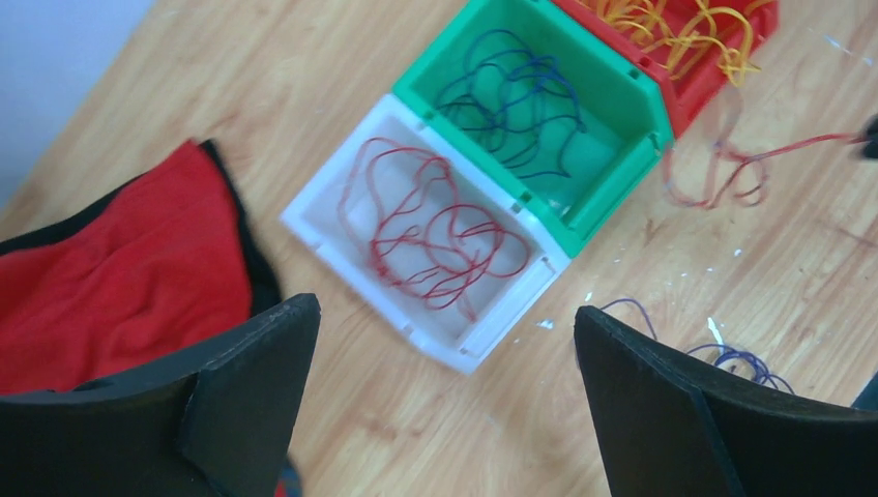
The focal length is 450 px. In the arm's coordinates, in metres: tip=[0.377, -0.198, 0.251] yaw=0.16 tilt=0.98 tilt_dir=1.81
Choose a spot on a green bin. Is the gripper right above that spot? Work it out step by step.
Green bin: at (611, 181)
Going straight down, the gripper lands at: (481, 303)
Offset right in the picture ≈ 0.099 m
Offset up in the picture ≈ 0.092 m
Picture right, in the arm's axes = (cos(yaw), sin(yaw)) = (cos(0.16), sin(0.16)) = (0.987, 0.159)
Picture up, in the arm's axes = (-sin(yaw), cos(yaw)) = (-0.159, 0.987)
Move = offset right × picture right + offset up × picture up = 0.099 × (0.987, 0.159) + 0.092 × (-0.159, 0.987) = (0.083, 0.107) m
Goal = tip + move = (0.377, -0.198) + (0.083, 0.107) = (0.460, -0.091) m
Distance to move = √(0.083² + 0.107²) = 0.135 m
Lined up (within 0.02 m)? 0.135 ≥ 0.02, so no
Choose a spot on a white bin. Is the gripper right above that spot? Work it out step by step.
White bin: at (311, 223)
Going straight down, the gripper lands at: (481, 303)
Offset right in the picture ≈ -0.120 m
Offset up in the picture ≈ 0.057 m
Picture right, in the arm's axes = (cos(yaw), sin(yaw)) = (cos(0.16), sin(0.16)) = (0.987, 0.159)
Picture up, in the arm's axes = (-sin(yaw), cos(yaw)) = (-0.159, 0.987)
Move = offset right × picture right + offset up × picture up = -0.120 × (0.987, 0.159) + 0.057 × (-0.159, 0.987) = (-0.128, 0.037) m
Goal = tip + move = (0.377, -0.198) + (-0.128, 0.037) = (0.249, -0.161) m
Distance to move = √((-0.128)² + 0.037²) = 0.133 m
Lined up (within 0.02 m)? 0.133 ≥ 0.02, so no
